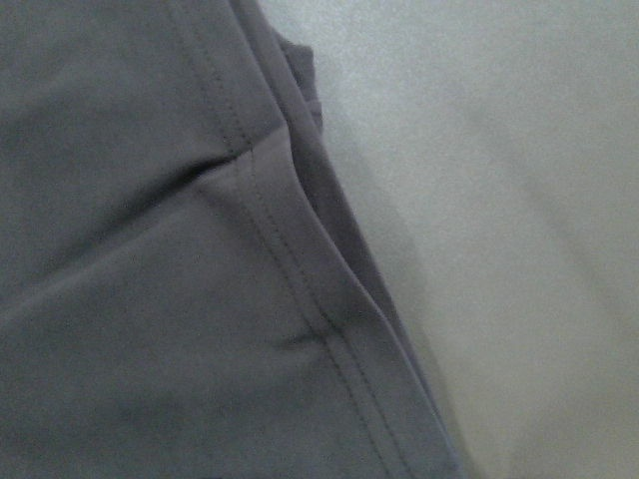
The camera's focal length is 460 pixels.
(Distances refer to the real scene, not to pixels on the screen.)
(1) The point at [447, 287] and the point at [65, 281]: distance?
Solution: ~12.5 centimeters
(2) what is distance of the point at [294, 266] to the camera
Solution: ~14.9 centimeters
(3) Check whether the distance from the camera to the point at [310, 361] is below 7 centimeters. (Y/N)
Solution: N
